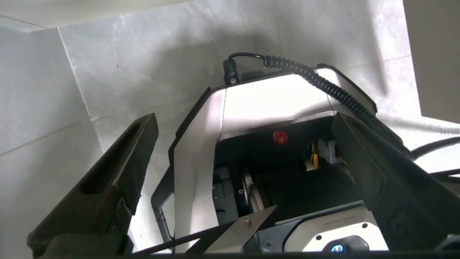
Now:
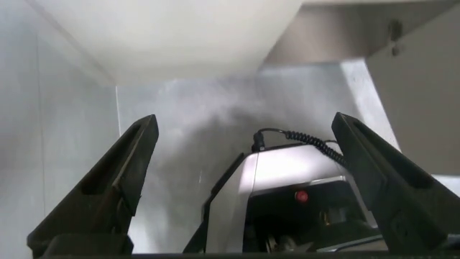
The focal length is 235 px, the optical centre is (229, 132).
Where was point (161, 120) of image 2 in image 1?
[123, 63]
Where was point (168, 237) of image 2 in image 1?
[156, 184]
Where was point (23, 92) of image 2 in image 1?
out of view
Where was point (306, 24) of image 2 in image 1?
out of view
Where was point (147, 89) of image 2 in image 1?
[96, 22]
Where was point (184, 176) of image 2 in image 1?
[162, 125]
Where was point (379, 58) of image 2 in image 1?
out of view
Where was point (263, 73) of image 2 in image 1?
out of view
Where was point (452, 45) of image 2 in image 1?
out of view
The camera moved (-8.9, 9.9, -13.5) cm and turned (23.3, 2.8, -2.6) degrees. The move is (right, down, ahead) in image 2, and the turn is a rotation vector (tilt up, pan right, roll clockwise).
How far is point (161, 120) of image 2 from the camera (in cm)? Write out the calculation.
In image 1: (123, 63)
Lens distortion: small
Corrected for the turn = (123, 63) rotated by (-23.3, -2.8, 2.6) degrees = (114, 155)
Shift in x = 114 − 161 = -47 px
Pixels from centre = 114 − 229 = -115 px
Depth = (focal length × move right − pixels from centre × move ahead) ÷ shift = (235 × (-8.9) − (-115) × (-13.5)) ÷ (-47) = (-2091.5 − 1552.5) ÷ (-47) = -3644 ÷ (-47) = 77.5 cm
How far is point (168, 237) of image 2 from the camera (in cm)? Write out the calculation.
In image 1: (156, 184)
Lens distortion: small
Corrected for the turn = (156, 184) rotated by (-23.3, -2.8, 2.6) degrees = (121, 299)
Shift in y = 299 − 237 = 62 px
Pixels from centre = 299 − 132 = 167 px
Depth = (focal length × move down − pixels from centre × move ahead) ÷ shift = (235 × 9.9 − 167 × (-13.5)) ÷ 62 = (2326.5 − (-2254.5)) ÷ 62 = 4581 ÷ 62 = 73.9 cm
